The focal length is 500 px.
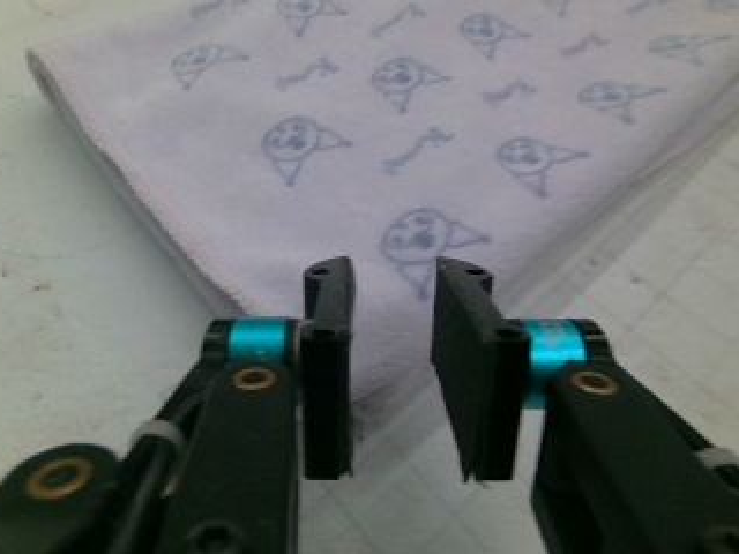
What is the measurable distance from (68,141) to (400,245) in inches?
5.27

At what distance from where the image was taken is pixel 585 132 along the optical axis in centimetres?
18.1

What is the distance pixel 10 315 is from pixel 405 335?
0.115m

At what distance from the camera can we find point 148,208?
14.3cm

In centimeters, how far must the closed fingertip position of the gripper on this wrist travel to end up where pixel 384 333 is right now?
0.8

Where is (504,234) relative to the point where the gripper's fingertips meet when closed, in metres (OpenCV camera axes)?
(0.035, -0.020, 0.035)

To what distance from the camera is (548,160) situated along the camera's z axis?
172 millimetres

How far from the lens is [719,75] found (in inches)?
8.11

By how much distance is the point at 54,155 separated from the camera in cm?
17.6

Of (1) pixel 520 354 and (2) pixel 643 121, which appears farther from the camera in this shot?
(2) pixel 643 121

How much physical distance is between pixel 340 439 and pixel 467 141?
0.423 feet

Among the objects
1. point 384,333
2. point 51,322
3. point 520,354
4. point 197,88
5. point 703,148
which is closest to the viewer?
point 520,354

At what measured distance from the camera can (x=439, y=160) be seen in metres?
0.171

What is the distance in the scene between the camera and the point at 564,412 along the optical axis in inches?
2.71

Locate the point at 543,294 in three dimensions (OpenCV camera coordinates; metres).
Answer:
(0.055, 0.005, 0.161)

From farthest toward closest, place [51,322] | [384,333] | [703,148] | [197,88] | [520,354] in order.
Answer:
[703,148], [197,88], [51,322], [384,333], [520,354]

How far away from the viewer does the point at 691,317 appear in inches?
6.34

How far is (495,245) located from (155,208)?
0.099 meters

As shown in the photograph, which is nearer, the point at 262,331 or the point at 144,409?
the point at 262,331

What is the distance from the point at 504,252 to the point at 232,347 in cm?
9.0

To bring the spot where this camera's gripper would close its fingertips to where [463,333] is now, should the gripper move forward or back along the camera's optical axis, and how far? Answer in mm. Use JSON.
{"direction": "back", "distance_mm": 29}

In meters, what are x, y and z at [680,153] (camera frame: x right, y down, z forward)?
(0.121, -0.048, 0.201)

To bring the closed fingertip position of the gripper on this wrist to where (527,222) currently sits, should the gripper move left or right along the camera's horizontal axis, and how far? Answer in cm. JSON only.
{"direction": "right", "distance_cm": 4.4}

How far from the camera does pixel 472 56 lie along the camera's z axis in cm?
20.5

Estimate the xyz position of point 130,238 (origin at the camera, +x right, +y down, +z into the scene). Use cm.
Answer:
(-7.8, -1.2, 15.9)

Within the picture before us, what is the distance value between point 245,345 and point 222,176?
98 mm

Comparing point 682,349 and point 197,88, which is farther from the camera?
point 197,88
